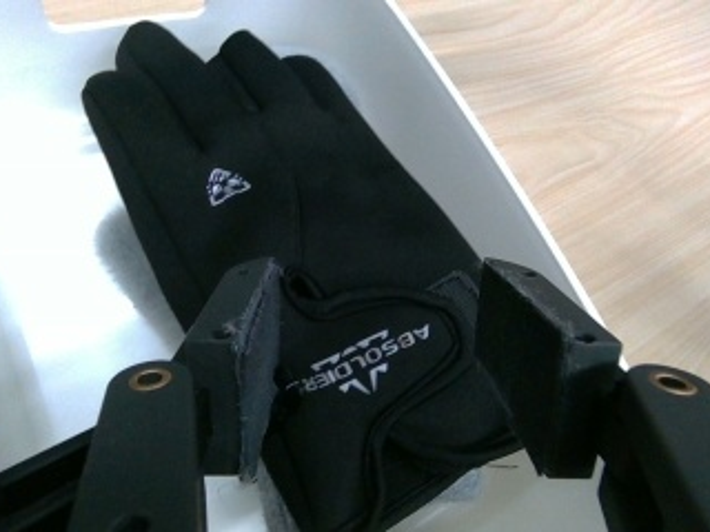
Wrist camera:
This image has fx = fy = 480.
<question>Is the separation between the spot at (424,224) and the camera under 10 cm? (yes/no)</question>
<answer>No</answer>
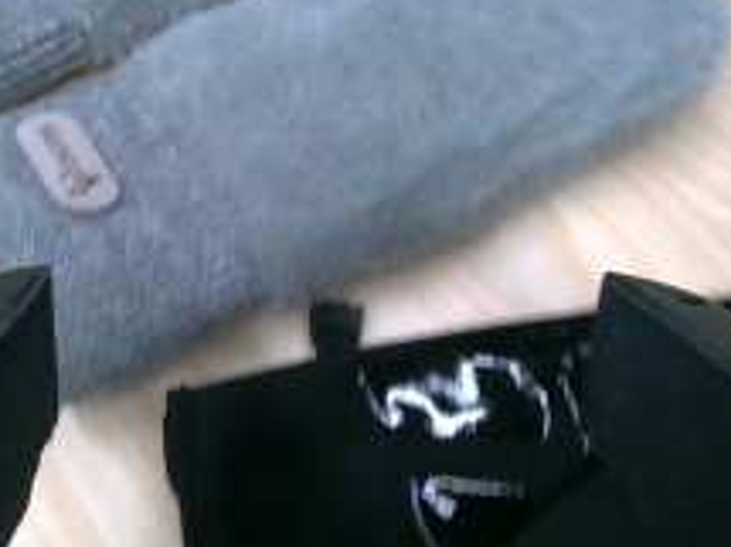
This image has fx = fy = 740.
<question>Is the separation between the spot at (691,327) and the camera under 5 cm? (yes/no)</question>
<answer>No</answer>
